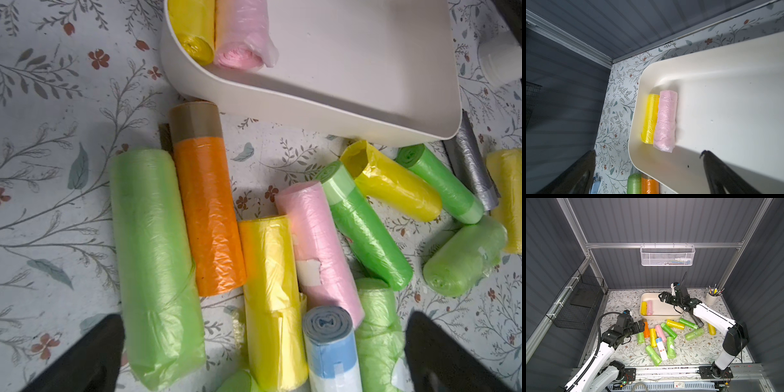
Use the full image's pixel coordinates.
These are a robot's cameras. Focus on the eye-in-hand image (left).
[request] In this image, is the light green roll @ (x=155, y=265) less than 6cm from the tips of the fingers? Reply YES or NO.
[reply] NO
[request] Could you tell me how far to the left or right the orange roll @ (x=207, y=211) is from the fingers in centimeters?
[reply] left: 4.3cm
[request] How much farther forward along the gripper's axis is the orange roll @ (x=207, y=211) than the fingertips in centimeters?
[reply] 12.5cm
